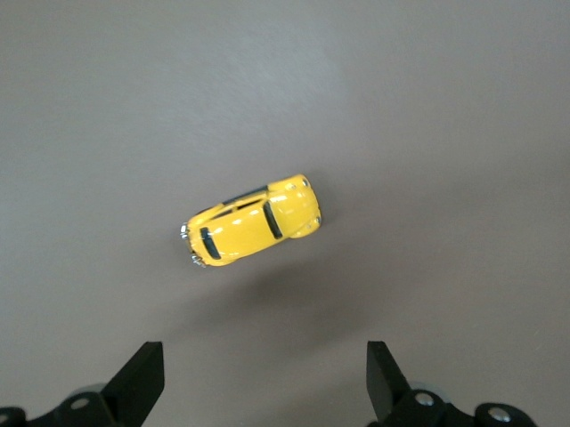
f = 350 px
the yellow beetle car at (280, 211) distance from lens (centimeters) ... 25.6
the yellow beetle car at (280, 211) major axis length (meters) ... 0.105
